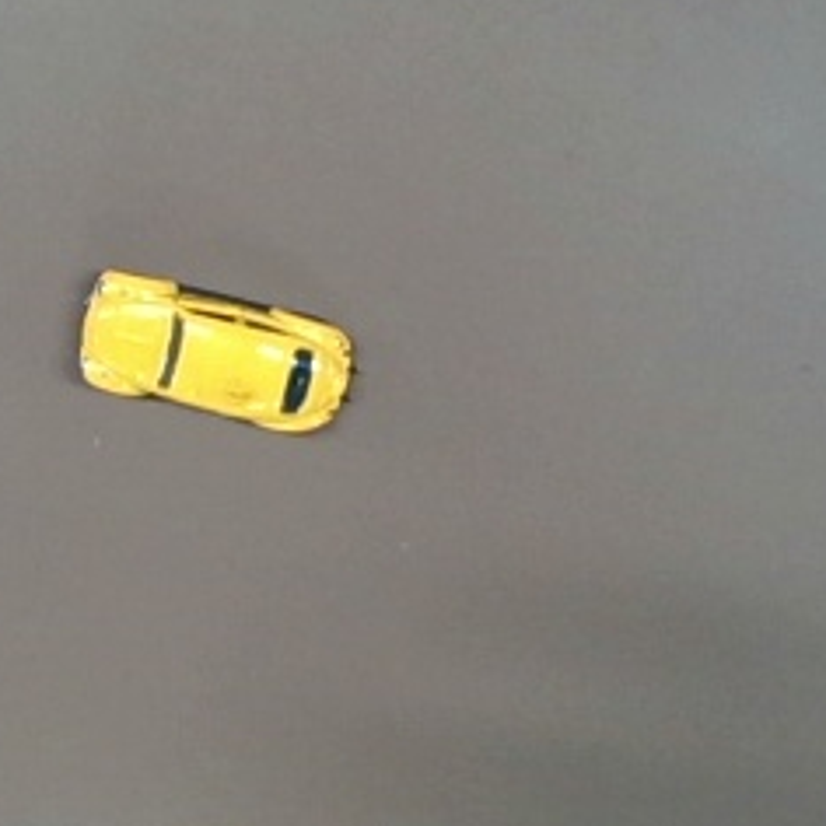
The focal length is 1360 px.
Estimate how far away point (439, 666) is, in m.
0.568
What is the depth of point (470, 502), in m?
0.555
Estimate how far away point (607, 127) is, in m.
0.525
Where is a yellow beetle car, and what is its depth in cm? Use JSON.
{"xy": [215, 351], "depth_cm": 51.4}
